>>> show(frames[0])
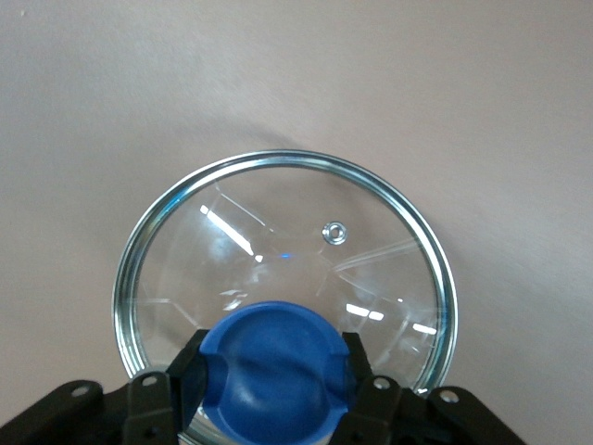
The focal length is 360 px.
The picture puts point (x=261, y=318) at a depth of 0.135 meters.
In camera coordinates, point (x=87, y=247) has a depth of 0.269 meters.
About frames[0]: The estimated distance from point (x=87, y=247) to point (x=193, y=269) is 0.090 meters.
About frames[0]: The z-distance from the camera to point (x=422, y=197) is 0.239 meters.
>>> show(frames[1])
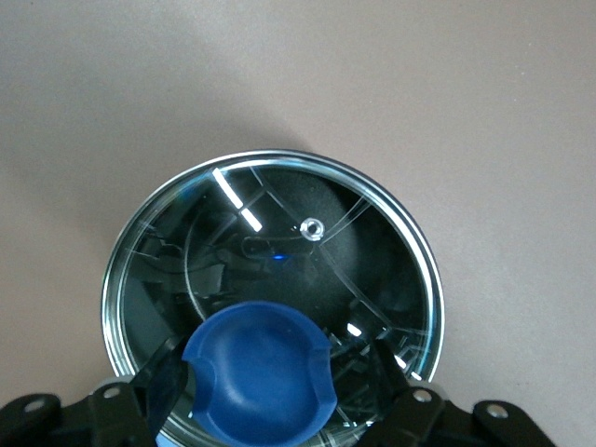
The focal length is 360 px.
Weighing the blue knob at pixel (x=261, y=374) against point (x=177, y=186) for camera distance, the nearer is the blue knob at pixel (x=261, y=374).
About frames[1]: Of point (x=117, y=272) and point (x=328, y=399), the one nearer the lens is point (x=328, y=399).
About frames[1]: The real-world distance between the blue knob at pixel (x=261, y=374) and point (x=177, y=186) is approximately 0.091 meters.
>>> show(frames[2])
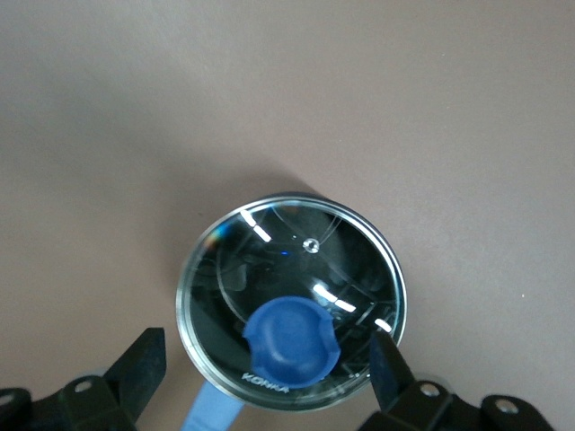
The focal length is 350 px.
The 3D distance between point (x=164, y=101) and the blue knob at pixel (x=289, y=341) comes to 0.237 meters.
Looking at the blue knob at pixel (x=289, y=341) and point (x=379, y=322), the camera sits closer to the blue knob at pixel (x=289, y=341).
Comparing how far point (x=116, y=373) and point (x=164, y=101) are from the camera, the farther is point (x=164, y=101).
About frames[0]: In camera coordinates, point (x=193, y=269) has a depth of 0.248 meters.
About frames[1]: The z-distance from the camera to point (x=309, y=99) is 0.242 meters.
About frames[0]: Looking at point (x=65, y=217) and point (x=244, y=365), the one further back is point (x=65, y=217).
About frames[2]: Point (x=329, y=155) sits 0.323 meters from the camera.
